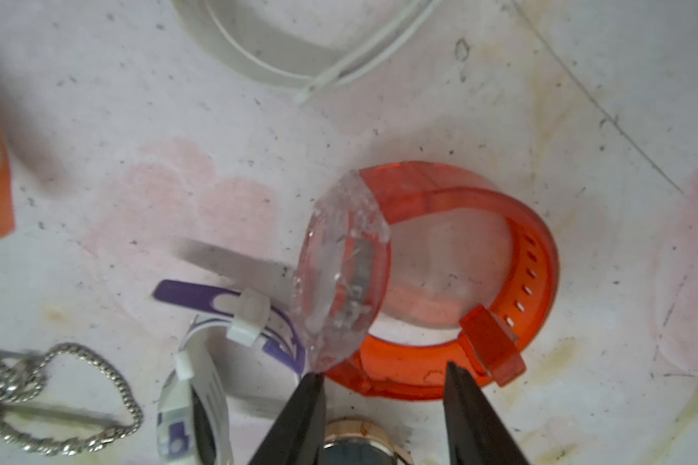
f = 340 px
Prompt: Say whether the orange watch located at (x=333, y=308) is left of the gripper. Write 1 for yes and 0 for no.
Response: 1

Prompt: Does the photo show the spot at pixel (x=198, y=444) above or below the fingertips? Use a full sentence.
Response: The spot at pixel (x=198, y=444) appears below the fingertips in the photo.

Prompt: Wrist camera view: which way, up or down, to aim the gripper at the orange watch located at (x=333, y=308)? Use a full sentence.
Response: To be aimed dead at the orange watch located at (x=333, y=308), I should move in my camera view up.

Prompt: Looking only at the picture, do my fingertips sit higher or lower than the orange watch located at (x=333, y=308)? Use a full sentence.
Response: In the picture, the fingertips appear lower than the orange watch located at (x=333, y=308).

